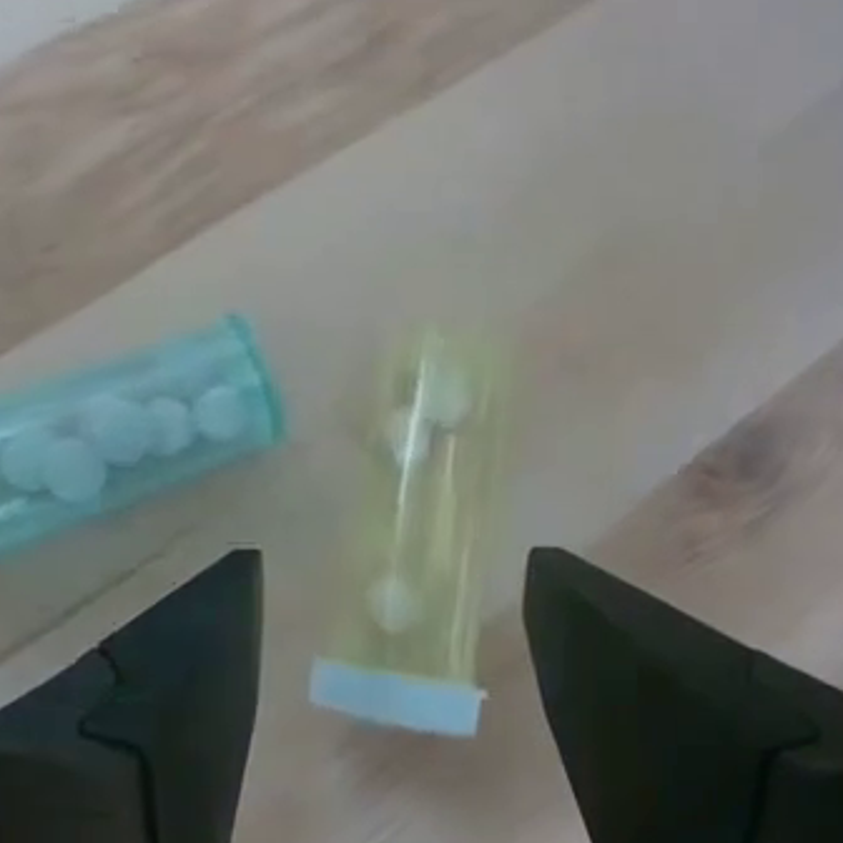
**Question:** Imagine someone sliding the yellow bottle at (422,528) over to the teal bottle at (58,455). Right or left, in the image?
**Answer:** Left

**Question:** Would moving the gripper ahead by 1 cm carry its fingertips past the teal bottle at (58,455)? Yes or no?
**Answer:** No

